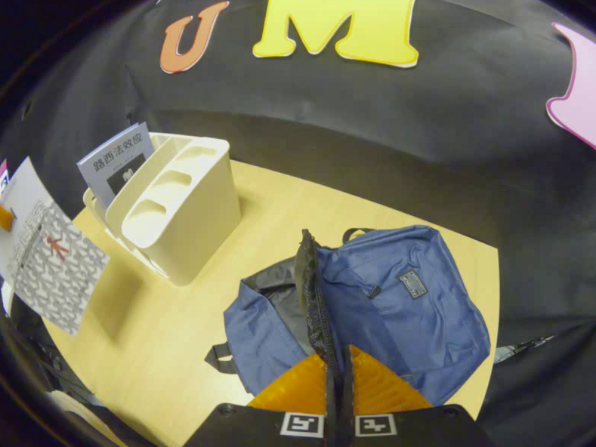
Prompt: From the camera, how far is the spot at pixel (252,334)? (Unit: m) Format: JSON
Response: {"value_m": 0.303}

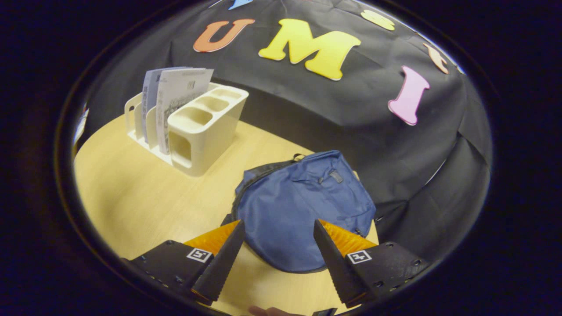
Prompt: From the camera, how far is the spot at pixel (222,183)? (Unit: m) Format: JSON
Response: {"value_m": 0.345}

